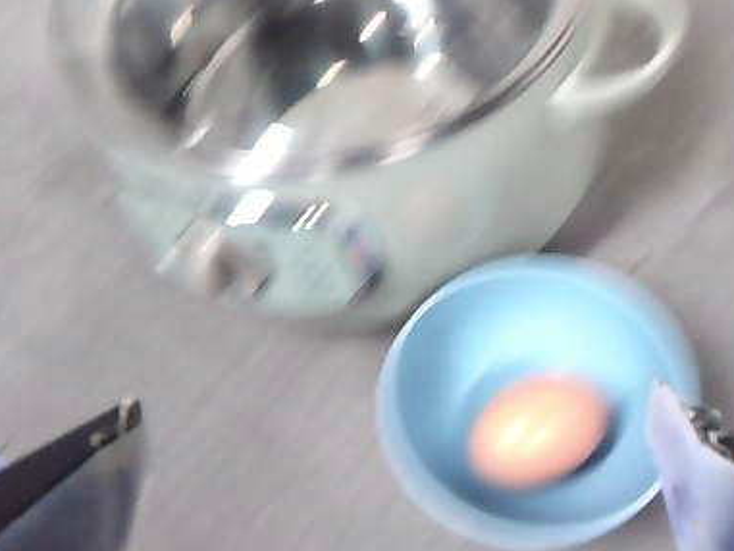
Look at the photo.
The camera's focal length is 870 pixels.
Prompt: How far from the point at x=698, y=143 is the point at x=453, y=33?
1: 14.3 centimetres
2: 4.3 centimetres
3: 6.4 centimetres
4: 9.6 centimetres
Response: 1

Prompt: Looking at this photo, is the point at x=551, y=498 farther from the camera than the point at x=187, y=89?
1: No
2: Yes
Response: 1

Prompt: Hey, which is nearer the camera, the point at x=79, y=420 or the point at x=253, y=178?
1: the point at x=79, y=420
2: the point at x=253, y=178
Response: 2

Prompt: Estimate the camera's range to the point at x=453, y=33.
1: 45.6 centimetres
2: 23.7 centimetres
3: 87.7 centimetres
Response: 1

Prompt: distance the point at x=104, y=338 and the point at x=551, y=498
1: 51.5 centimetres
2: 24.4 centimetres
3: 11.5 centimetres
4: 5.5 centimetres
Response: 2

Prompt: How far off is the point at x=104, y=338 from whoever took this picture?
1: 27.5 centimetres
2: 46.2 centimetres
3: 77.4 centimetres
Response: 2

Prompt: Estimate how far the point at x=79, y=420 lies from the point at x=187, y=89 in the physical scene.
1: 17.2 centimetres
2: 34.6 centimetres
3: 69.4 centimetres
4: 8.6 centimetres
Response: 1

